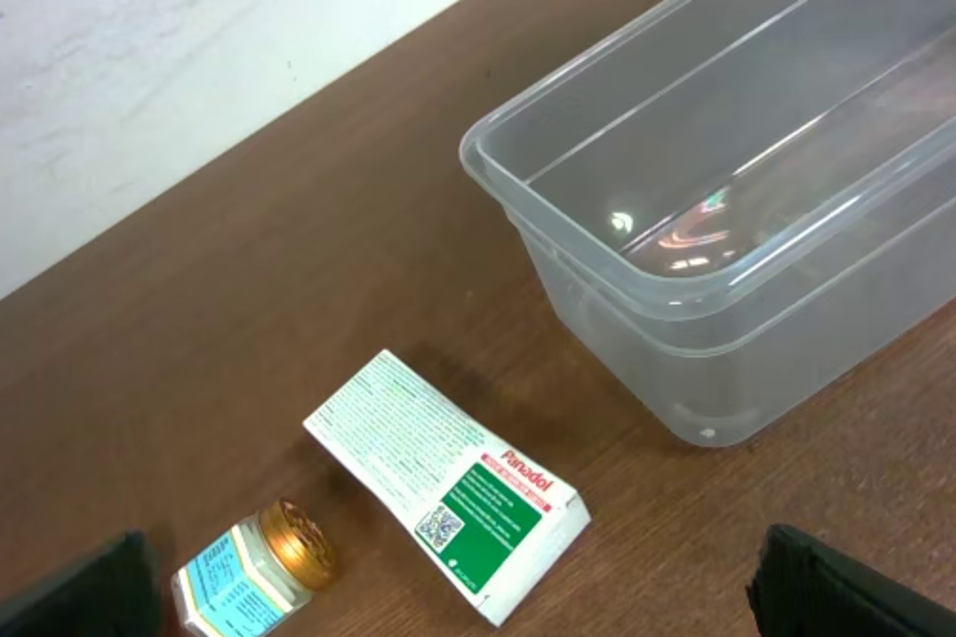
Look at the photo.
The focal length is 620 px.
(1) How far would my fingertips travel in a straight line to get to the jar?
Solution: approx. 154 millimeters
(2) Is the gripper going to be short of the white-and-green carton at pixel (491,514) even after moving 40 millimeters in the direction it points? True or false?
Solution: true
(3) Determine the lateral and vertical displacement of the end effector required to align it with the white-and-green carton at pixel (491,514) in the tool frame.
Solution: 10 millimeters right / 74 millimeters down
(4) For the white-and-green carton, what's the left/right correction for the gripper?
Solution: 10 millimeters right
